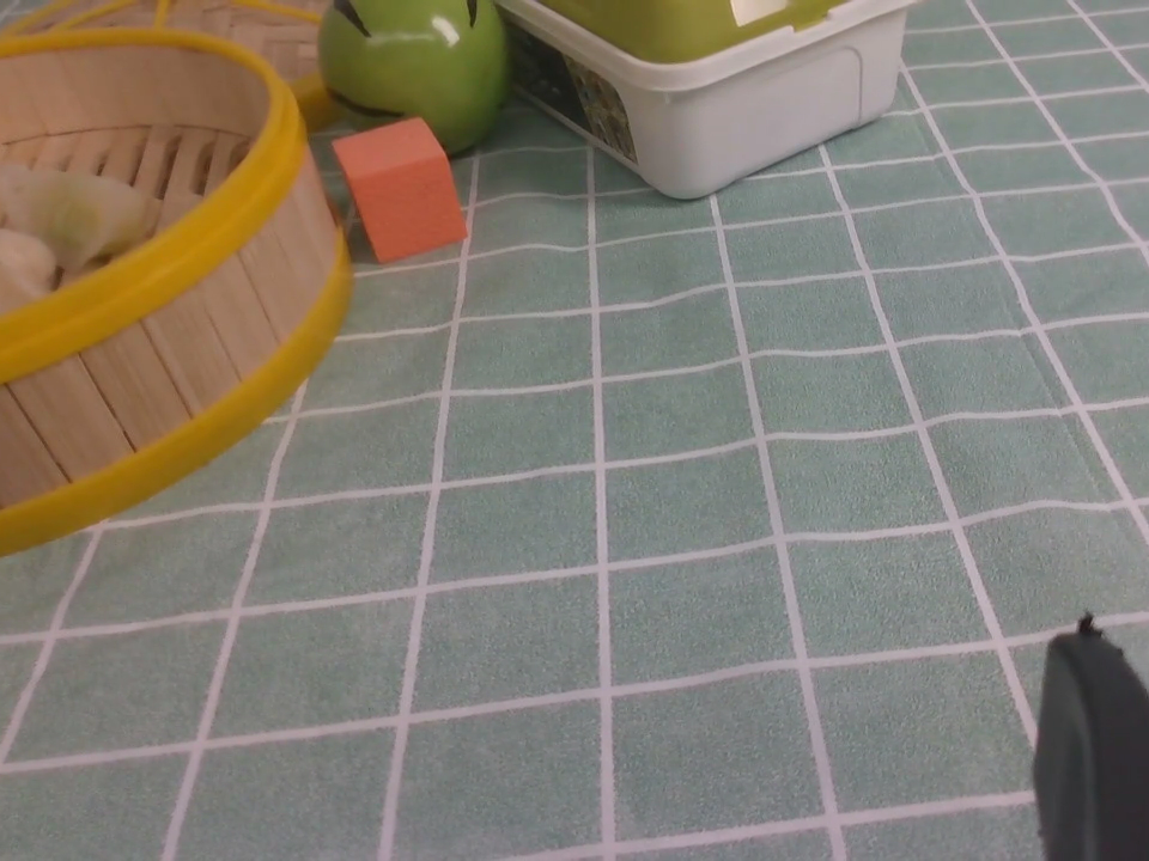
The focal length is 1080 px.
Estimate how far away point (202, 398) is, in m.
0.32
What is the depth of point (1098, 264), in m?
0.37
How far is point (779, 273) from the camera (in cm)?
37.9
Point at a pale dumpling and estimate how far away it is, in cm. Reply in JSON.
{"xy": [80, 211], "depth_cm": 35.7}
